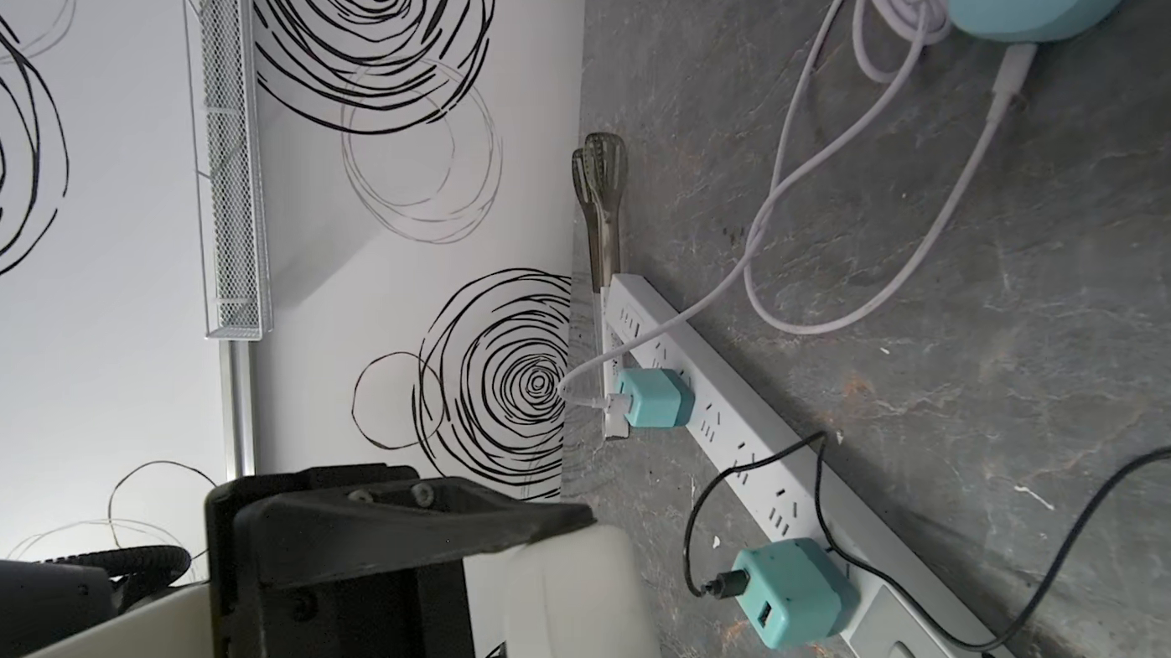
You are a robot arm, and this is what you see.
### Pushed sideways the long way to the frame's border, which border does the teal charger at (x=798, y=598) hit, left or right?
left

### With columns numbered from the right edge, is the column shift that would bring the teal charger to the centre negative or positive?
positive

